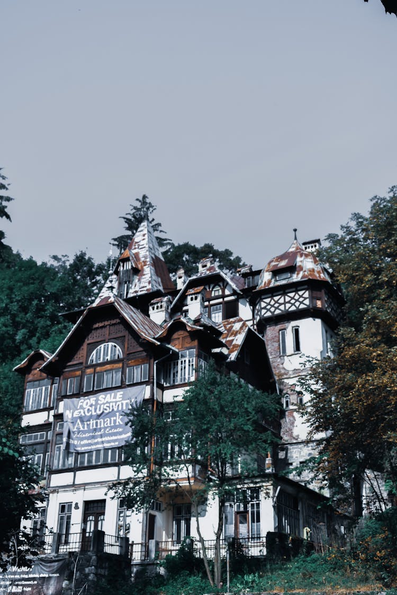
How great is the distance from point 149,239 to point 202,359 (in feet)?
70.3

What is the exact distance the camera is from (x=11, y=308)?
51438 millimetres

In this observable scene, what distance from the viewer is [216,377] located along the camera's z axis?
2792cm

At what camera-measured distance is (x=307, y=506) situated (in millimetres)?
33906

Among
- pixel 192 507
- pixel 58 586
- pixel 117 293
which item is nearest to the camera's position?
pixel 58 586

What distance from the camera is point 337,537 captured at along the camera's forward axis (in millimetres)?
31203

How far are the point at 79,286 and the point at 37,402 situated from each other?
2048 centimetres

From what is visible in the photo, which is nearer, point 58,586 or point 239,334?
point 58,586

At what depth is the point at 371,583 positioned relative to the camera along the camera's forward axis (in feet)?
73.7

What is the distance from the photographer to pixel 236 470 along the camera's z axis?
33.9 m

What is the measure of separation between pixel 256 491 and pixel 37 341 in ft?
92.1

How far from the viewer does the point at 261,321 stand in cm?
4378

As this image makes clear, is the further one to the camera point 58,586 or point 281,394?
point 281,394

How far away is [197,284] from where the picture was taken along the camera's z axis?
44375 mm

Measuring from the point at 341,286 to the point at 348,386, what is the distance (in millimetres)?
17060

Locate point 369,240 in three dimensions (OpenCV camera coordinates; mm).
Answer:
(9769, -3231, 38812)

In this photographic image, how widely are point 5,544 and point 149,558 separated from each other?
579 inches

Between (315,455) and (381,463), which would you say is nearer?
(381,463)

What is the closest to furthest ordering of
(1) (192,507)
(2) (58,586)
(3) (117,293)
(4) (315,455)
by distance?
(2) (58,586) < (1) (192,507) < (4) (315,455) < (3) (117,293)

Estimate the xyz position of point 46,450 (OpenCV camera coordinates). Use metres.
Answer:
(-8.35, 8.42, 37.47)

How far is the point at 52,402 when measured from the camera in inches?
1522

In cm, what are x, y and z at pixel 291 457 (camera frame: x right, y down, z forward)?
(545, 935, 3966)

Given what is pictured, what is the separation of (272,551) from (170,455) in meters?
5.45
